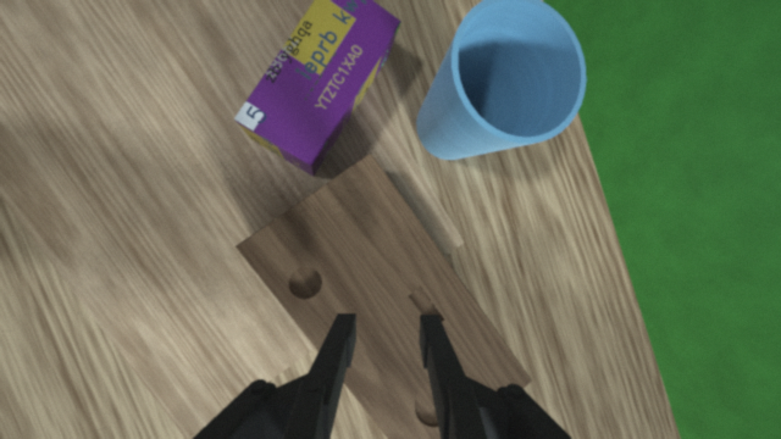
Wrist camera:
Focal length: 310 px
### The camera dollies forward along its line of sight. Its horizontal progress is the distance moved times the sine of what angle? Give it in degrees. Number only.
12

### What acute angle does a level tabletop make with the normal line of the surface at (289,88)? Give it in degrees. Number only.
90

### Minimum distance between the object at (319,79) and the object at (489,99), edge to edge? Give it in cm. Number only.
3.3

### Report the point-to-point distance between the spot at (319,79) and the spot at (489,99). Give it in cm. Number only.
11.4

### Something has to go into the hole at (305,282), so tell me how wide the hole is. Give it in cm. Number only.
1.7

